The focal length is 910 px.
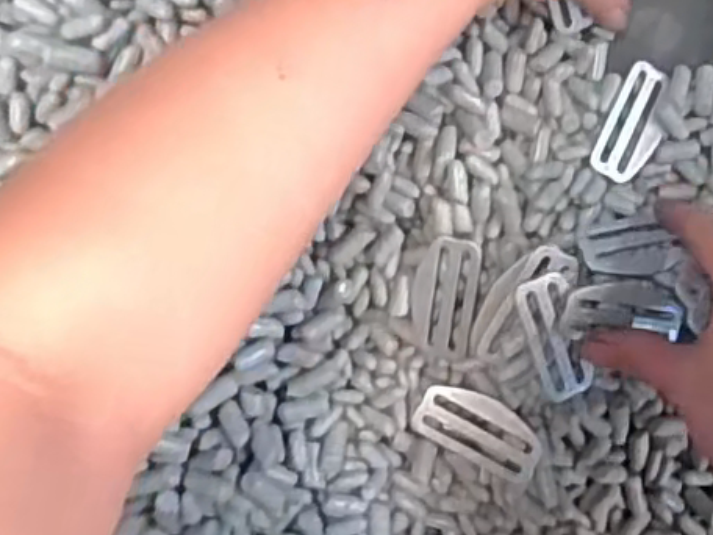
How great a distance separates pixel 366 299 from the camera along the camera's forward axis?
429 mm

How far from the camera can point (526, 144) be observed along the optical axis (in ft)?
1.344

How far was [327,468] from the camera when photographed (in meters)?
0.422

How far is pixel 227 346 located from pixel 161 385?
0.024 metres

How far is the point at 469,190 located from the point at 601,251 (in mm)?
65

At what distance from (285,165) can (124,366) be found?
69mm

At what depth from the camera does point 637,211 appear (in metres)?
0.406

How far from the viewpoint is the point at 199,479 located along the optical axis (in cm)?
41.1

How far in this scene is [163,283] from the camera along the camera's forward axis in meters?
0.256

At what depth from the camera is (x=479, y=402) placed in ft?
1.391

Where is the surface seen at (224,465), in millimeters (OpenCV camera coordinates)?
(-50, 80, 411)

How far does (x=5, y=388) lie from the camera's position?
0.232 meters

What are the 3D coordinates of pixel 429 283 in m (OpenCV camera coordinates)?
(0.034, 0.007, 0.415)

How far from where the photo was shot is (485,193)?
40.4cm

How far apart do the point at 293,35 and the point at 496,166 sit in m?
0.154

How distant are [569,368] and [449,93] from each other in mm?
133

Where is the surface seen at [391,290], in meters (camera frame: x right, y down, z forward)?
(0.018, 0.010, 0.426)
